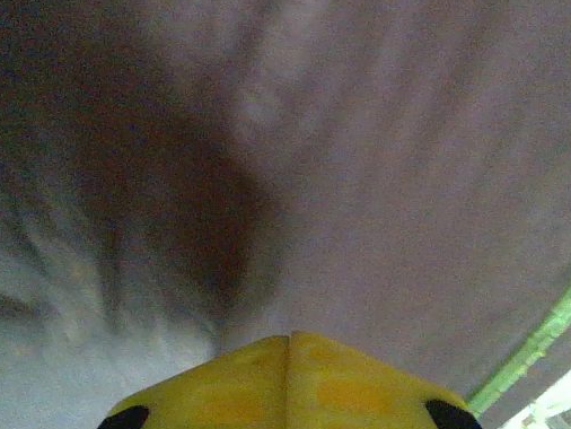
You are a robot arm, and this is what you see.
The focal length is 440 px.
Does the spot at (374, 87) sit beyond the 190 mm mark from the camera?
No.

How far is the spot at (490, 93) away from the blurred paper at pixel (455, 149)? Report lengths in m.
0.016 m.

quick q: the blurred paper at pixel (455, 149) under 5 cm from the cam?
No.

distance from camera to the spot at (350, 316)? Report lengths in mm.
136 mm.

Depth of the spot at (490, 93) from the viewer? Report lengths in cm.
10.6 cm.

